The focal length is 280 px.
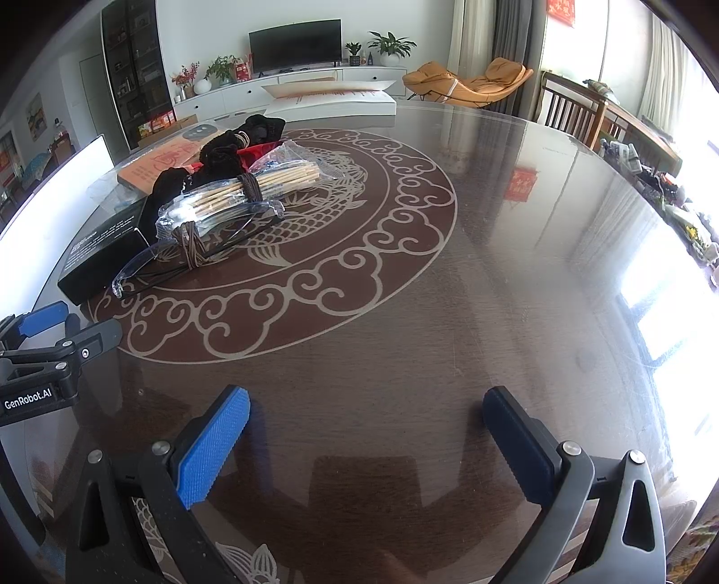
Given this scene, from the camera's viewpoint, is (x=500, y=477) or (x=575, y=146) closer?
(x=500, y=477)

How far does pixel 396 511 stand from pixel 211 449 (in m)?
0.072

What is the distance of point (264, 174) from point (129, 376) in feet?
0.547

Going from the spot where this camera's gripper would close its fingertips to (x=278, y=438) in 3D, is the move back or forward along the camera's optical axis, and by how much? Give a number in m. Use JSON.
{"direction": "back", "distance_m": 0.025}

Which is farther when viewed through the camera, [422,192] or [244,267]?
[422,192]

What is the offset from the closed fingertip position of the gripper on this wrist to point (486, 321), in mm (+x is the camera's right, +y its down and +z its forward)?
(64, -30, 8)

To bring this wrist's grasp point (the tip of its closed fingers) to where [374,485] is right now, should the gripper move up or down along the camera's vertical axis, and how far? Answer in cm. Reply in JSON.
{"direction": "down", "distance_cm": 3.3}

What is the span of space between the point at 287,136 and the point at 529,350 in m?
0.354

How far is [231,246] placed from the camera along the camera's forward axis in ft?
0.567

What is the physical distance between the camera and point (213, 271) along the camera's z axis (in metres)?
0.160

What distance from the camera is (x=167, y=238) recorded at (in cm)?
14.7

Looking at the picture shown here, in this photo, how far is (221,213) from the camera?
0.169 metres

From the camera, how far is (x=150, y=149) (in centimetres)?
21.7

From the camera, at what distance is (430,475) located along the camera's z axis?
9.5cm

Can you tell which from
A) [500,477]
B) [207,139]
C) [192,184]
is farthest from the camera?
[207,139]

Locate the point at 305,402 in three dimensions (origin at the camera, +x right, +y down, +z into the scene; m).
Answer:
(-0.025, 0.041, 0.114)

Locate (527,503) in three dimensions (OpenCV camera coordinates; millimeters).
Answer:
(71, 85, 82)

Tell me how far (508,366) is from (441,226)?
10.6 cm

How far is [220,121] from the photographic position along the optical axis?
404mm

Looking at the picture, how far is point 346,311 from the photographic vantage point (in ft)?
0.464

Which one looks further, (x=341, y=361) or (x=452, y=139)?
(x=452, y=139)

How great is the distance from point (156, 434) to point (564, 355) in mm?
220

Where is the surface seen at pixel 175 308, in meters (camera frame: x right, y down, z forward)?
(-0.116, 0.000, 0.143)

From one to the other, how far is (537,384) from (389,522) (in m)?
0.094

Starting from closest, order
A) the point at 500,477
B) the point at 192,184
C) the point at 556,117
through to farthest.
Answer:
the point at 500,477
the point at 192,184
the point at 556,117

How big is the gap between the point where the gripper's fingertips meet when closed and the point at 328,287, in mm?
56

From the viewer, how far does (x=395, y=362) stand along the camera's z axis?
0.410ft
